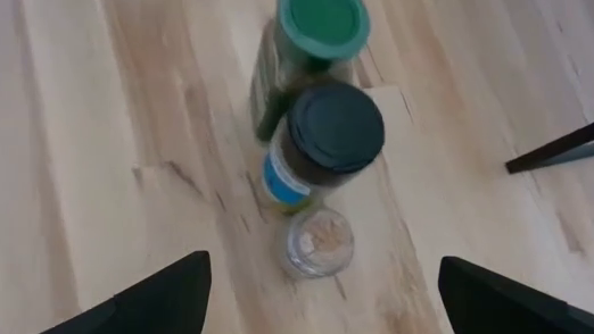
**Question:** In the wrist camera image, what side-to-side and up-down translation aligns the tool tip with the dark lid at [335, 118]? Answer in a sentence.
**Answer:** Correction is 7 mm to the right and 35 mm up.

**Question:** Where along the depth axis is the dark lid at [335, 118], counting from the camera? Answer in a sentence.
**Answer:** Its depth is about 159 mm.

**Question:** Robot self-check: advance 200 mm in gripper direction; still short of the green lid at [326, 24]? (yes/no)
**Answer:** No

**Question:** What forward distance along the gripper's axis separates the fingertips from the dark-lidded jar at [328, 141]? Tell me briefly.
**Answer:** Roughly 60 mm.

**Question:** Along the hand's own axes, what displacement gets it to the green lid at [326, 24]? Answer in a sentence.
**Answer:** In the end effector's own frame, reaching the green lid at [326, 24] takes a move of 4 mm to the right, 75 mm up and 90 mm forward.

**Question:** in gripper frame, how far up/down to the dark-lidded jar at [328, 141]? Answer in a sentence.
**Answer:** For the arm to point straight at the dark-lidded jar at [328, 141], its up/down shift in gripper coordinates is 27 mm up.

